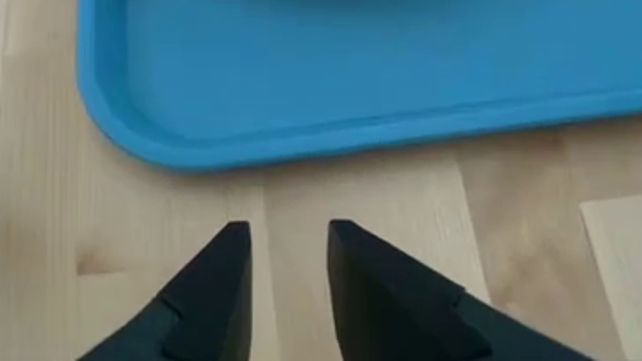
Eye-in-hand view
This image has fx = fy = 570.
In 3D, how far are the fingertips from the tray near (613, 7) (inches)? -> roughly 10.1 inches
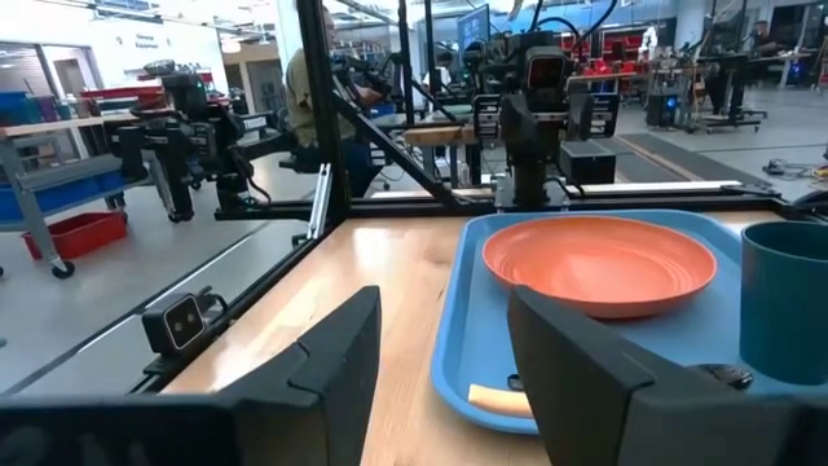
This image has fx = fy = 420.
In 3D, how far are the fingertips from the cup near (783, 330) (inches)? -> roughly 13.0 inches
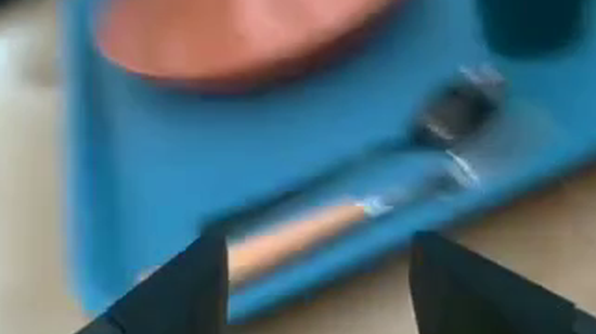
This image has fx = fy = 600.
In 3D, how far are the fingertips from the orange handle (inches)? -> roughly 7.0 inches
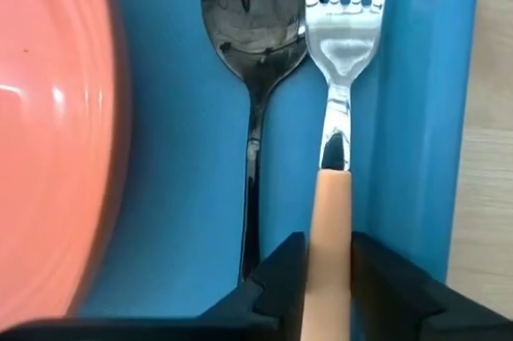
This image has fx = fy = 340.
In 3D, how far are the fingertips from the orange handle (inches)? -> roughly 1.0 inches
